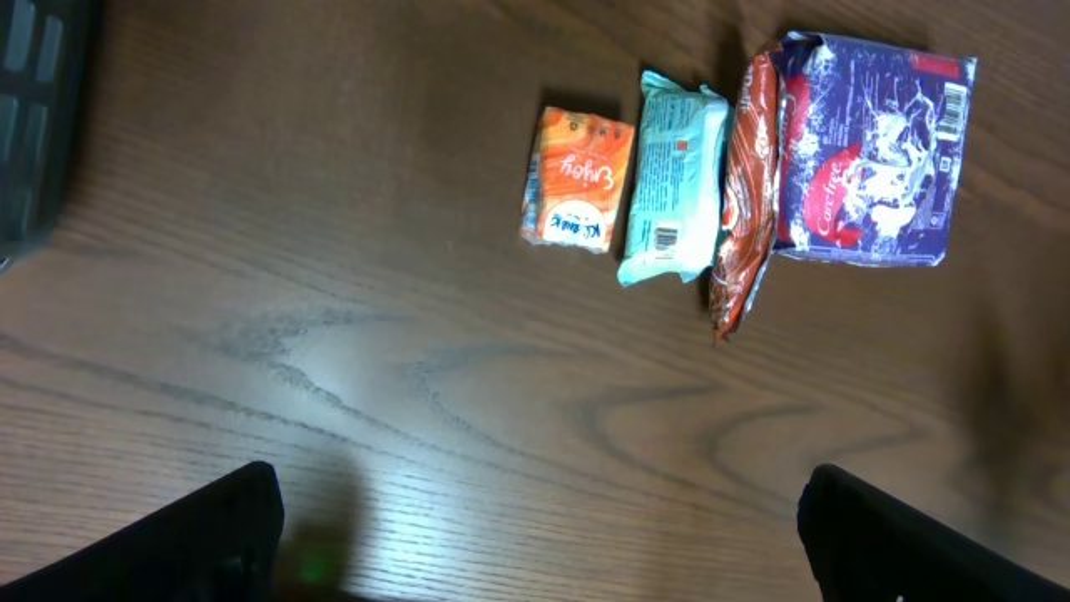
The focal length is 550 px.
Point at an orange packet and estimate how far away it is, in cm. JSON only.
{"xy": [580, 153], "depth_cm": 30.2}
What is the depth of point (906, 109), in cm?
31.3
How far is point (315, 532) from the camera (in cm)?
33.8
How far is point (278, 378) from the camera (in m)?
0.319
